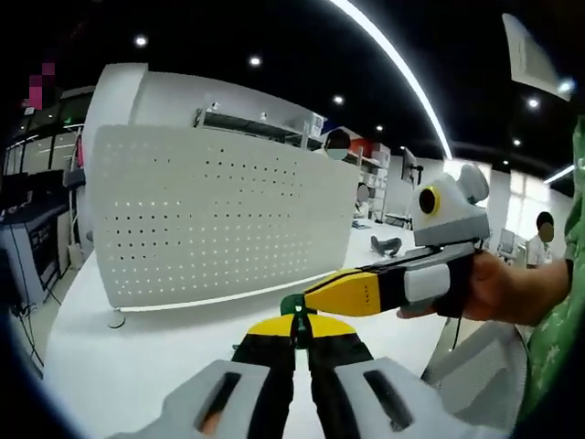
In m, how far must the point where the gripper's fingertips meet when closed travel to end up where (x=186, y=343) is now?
0.284

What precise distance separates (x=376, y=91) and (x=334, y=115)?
125.1cm

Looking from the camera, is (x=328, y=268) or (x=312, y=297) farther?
(x=328, y=268)

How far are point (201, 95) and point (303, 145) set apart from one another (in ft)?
5.675

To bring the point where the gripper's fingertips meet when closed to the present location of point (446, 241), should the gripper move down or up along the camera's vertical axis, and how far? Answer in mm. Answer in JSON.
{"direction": "up", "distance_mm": 35}

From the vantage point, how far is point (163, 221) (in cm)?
29.6

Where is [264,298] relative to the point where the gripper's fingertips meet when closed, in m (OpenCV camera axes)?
(-0.079, 0.135, 0.327)

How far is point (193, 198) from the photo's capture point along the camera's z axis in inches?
12.76

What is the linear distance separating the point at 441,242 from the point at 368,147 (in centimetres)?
522.8

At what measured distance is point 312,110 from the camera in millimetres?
3344

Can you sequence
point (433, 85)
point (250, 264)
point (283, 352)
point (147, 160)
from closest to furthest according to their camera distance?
point (283, 352)
point (147, 160)
point (250, 264)
point (433, 85)

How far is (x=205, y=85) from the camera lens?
2.053 m

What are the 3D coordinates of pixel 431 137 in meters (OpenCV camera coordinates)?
(3.458, -2.218, 3.721)

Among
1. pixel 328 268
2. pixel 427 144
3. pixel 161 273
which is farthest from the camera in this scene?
pixel 427 144

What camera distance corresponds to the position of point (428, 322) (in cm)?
36.8

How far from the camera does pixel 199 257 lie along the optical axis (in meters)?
0.357

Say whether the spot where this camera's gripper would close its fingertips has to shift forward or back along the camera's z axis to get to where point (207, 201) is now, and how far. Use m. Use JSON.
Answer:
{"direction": "forward", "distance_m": 0.218}

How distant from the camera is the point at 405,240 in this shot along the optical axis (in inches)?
48.88

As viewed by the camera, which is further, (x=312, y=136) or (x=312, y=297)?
(x=312, y=136)

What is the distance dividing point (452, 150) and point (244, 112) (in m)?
5.195

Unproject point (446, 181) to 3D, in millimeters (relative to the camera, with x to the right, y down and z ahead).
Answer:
(128, -36, 127)

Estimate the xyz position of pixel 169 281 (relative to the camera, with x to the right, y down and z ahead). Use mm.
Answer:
(-263, 118, 322)

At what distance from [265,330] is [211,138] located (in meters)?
0.348

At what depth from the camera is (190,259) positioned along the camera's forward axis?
34.4 centimetres

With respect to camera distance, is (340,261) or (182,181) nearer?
(182,181)

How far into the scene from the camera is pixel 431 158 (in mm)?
4576

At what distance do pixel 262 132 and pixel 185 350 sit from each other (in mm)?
2945
